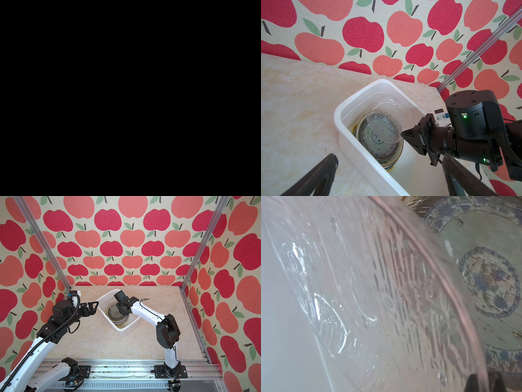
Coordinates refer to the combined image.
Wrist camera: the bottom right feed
The spot at [280, 295] has a depth from the camera of 0.211 m.
Of the spot at [520, 360] and the spot at [486, 379], the shallower in depth is the spot at [486, 379].
The depth of the blue-patterned plate at [509, 280] is 0.162 m.
The camera's distance to the spot at [345, 389] comes out to 0.248 m.
Of the two, the spot at [293, 350] and the spot at [487, 219], the one nearest the camera is the spot at [487, 219].
